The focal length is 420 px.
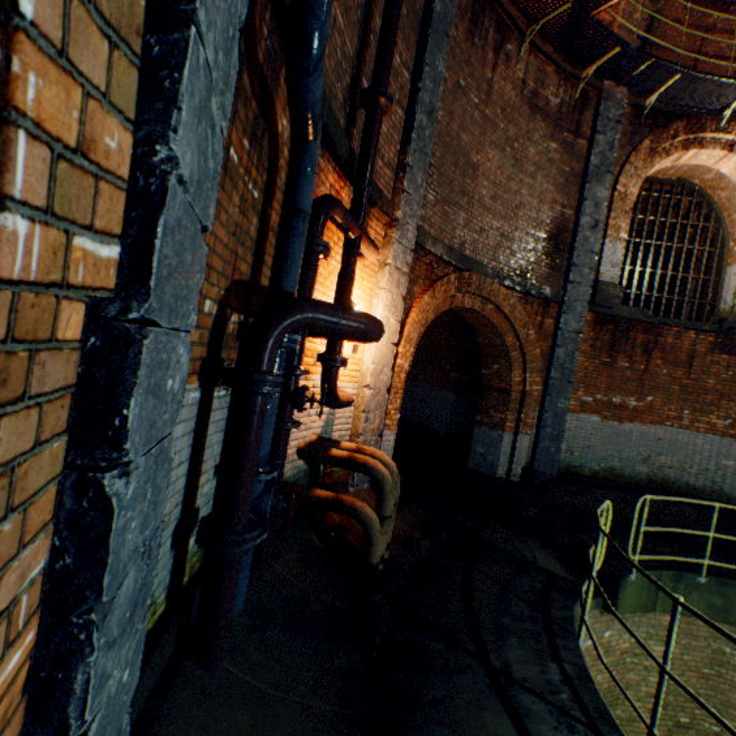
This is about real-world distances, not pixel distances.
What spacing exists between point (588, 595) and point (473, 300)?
590 cm

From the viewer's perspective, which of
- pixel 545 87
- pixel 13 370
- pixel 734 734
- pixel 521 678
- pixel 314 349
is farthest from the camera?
pixel 545 87

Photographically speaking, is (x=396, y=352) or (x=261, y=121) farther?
(x=396, y=352)

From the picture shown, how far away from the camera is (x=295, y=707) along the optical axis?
272 cm

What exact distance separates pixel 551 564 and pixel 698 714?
12.5ft

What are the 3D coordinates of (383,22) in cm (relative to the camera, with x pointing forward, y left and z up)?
(482, -19, 392)

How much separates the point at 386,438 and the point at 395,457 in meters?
4.92

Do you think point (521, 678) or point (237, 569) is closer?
point (237, 569)

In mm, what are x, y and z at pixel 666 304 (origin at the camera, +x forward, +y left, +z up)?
(19086, -13955, 2974)

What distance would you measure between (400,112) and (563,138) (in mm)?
5343

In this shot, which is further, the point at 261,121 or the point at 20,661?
the point at 261,121

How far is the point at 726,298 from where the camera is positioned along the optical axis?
11.9 metres

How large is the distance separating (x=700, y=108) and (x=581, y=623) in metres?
11.9

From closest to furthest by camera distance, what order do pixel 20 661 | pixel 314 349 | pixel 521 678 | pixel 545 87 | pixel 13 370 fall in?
1. pixel 13 370
2. pixel 20 661
3. pixel 521 678
4. pixel 314 349
5. pixel 545 87

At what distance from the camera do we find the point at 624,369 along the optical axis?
33.0ft

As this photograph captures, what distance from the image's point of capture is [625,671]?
6912 mm

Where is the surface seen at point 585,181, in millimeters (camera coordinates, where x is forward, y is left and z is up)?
(9616, -5070, 4322)

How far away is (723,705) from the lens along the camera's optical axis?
6.87 meters

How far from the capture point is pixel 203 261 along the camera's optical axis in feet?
5.48

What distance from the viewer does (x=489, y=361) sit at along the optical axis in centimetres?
1001

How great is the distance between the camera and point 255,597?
140 inches

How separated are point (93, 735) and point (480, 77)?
32.6 ft

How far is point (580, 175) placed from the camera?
32.0 ft
